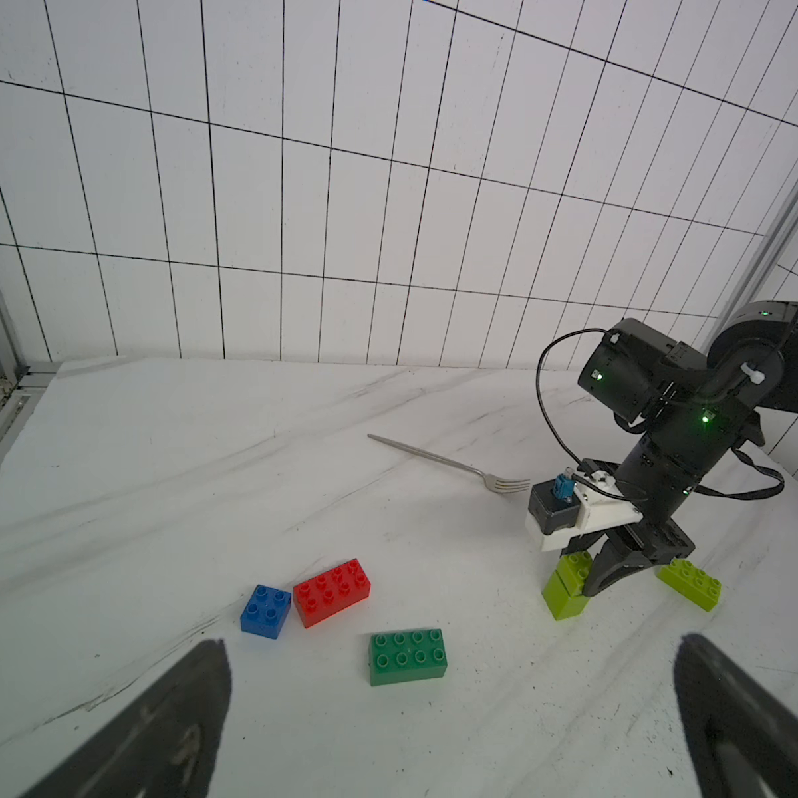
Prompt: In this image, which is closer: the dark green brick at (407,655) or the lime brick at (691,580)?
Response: The dark green brick

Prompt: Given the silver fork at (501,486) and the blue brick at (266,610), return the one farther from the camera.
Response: The silver fork

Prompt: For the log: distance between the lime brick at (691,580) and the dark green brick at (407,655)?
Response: 34.1 cm

